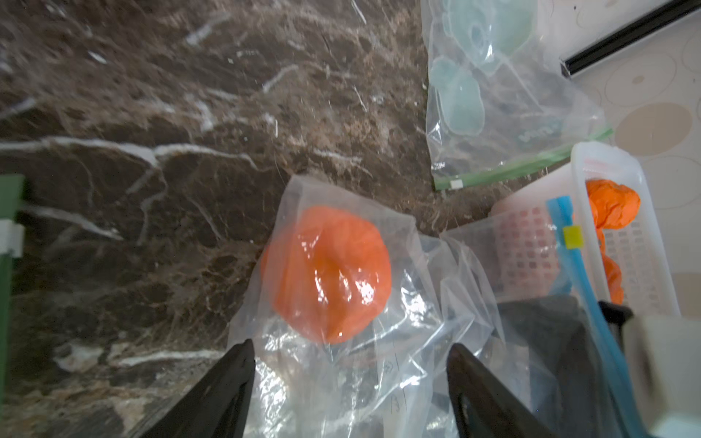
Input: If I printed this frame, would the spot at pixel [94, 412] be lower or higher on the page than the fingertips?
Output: Lower.
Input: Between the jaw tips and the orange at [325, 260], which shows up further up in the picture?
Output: The orange at [325, 260].
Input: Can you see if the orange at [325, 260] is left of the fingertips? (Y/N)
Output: Y.
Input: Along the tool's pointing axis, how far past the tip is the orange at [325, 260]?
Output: 4 cm.
